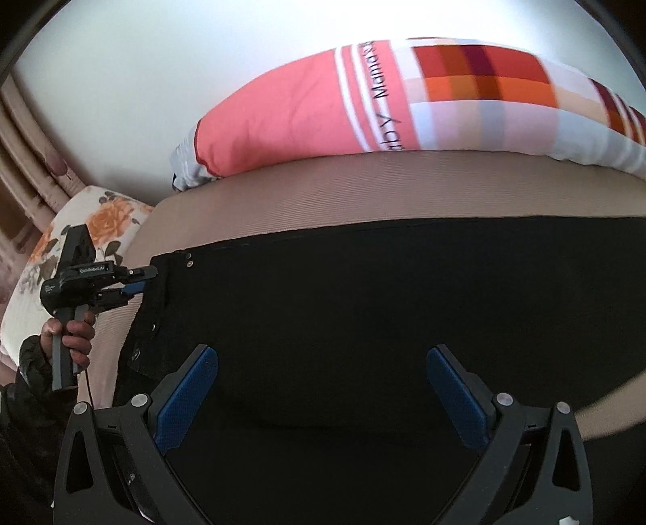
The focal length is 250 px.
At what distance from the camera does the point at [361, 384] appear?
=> 15.9 centimetres
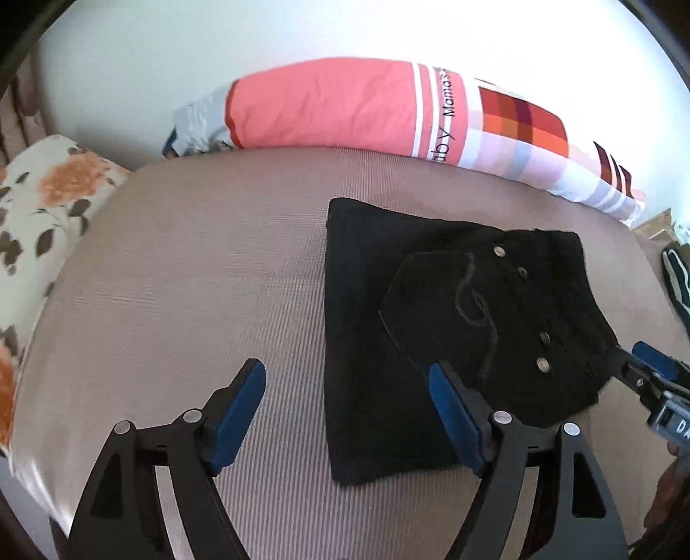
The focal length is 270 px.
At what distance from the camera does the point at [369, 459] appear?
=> 14.2 centimetres
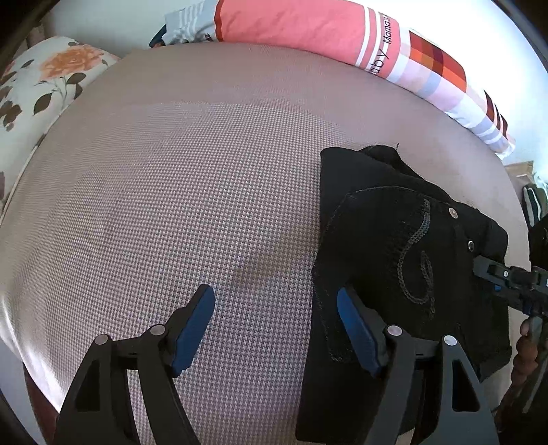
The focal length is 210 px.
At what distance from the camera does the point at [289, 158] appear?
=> 18.1 centimetres
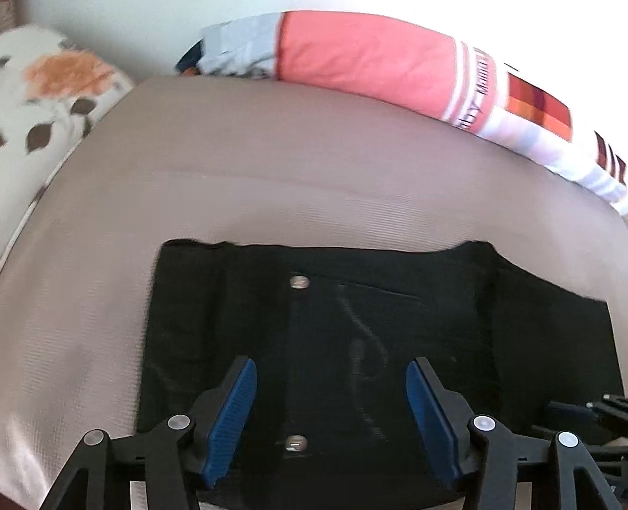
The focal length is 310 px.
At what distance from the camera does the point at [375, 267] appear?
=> 24.4 centimetres
